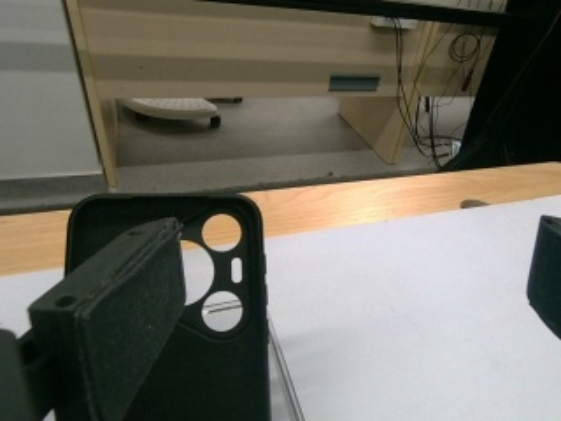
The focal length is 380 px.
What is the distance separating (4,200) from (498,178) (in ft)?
4.455

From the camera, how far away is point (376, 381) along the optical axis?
23.0 centimetres

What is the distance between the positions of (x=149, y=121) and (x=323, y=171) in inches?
33.44

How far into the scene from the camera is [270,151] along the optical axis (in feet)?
5.598

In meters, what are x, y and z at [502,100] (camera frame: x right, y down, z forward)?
(0.781, -0.387, 1.264)

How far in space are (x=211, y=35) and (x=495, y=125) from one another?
1029 millimetres

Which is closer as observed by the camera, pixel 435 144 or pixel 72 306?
pixel 72 306

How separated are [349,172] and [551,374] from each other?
141.8 centimetres

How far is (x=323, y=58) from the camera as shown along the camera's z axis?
1347 mm

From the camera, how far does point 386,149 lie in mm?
1741

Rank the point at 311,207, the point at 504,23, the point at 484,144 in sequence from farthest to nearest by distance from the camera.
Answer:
the point at 484,144 → the point at 504,23 → the point at 311,207

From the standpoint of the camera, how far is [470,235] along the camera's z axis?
1.160 feet

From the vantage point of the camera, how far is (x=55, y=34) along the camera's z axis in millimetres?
1063

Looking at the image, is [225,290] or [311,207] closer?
[225,290]

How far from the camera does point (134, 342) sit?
72 millimetres

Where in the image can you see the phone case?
[205, 297]

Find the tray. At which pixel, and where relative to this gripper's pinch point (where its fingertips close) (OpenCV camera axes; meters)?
(281, 376), offset (-0.020, 0.093, 0.118)

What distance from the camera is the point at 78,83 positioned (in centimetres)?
114.9

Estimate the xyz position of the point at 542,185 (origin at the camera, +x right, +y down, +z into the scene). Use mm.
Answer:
(359, -35, 486)
